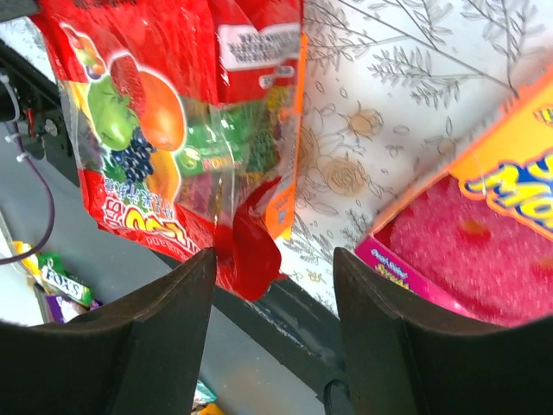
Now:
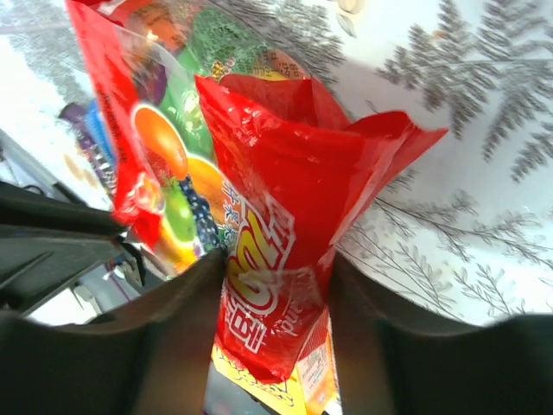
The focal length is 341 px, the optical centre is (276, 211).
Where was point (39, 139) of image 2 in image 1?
out of view
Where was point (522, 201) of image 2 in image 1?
out of view
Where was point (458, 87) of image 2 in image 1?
out of view
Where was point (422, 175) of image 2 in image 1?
out of view
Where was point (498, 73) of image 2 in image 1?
out of view
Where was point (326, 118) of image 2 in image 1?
out of view
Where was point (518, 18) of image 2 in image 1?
out of view
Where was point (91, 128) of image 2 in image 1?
out of view
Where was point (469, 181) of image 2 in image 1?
out of view
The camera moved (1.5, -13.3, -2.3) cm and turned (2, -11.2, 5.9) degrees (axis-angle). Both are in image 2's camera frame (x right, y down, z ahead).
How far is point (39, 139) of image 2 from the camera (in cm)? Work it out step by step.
In image 1: out of view, so can't triangulate
Depth by eye ≈ 43.9 cm
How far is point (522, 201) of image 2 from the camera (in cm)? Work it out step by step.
In image 1: out of view, so can't triangulate
Depth by eye ≈ 12.5 cm
